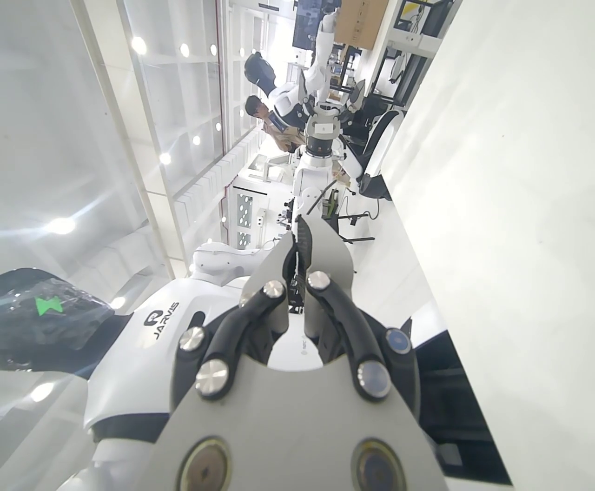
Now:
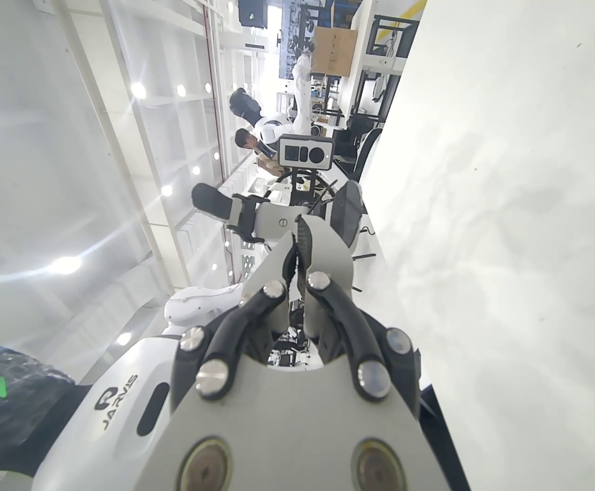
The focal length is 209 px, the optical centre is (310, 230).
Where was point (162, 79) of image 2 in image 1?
[165, 35]
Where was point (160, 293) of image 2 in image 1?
[155, 262]
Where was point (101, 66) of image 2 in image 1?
[101, 14]
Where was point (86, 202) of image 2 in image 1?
[82, 162]
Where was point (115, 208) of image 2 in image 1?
[111, 171]
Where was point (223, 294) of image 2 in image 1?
[247, 255]
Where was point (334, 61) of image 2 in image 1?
[359, 31]
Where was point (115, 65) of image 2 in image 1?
[117, 14]
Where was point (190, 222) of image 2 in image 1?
[188, 194]
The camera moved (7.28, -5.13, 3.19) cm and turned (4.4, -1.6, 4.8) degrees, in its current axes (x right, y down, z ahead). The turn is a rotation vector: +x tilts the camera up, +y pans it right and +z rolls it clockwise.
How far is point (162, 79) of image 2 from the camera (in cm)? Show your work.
Match in image 1: (165, 35)
Lens distortion: small
With the camera's turn undone = (165, 35) rotated by (-4.4, 1.6, -4.8) degrees = (168, 77)
Parallax in x = 168 - 162 = 6 px, too small to triangulate
Depth by eye ≈ 341.7 cm
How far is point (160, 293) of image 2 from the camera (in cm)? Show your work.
Match in image 1: (155, 262)
Lens distortion: small
With the camera's turn undone = (155, 262) rotated by (-4.4, 1.6, -4.8) degrees = (165, 291)
Parallax in x = 165 - 160 = 5 px, too small to triangulate
Depth by eye ≈ 410.3 cm
